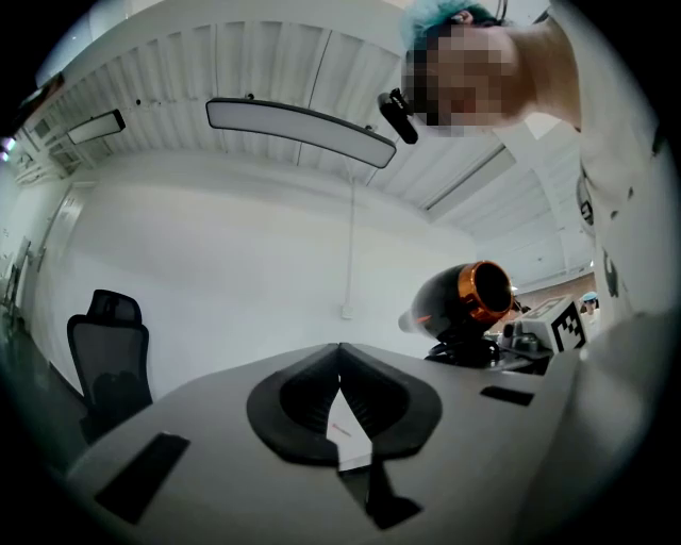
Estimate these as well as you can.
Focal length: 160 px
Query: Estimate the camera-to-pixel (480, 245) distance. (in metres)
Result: 1.97 m
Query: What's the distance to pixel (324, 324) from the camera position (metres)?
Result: 1.01 m
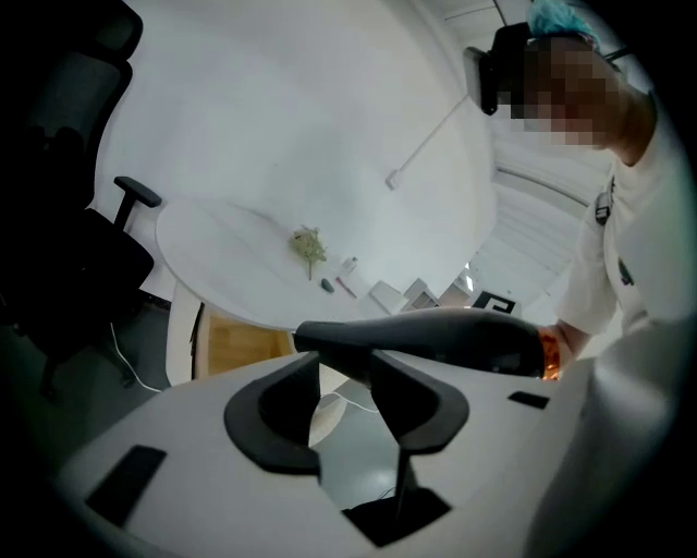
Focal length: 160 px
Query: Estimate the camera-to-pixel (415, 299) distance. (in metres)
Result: 1.55 m
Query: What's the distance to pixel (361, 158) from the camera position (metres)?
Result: 0.65 m
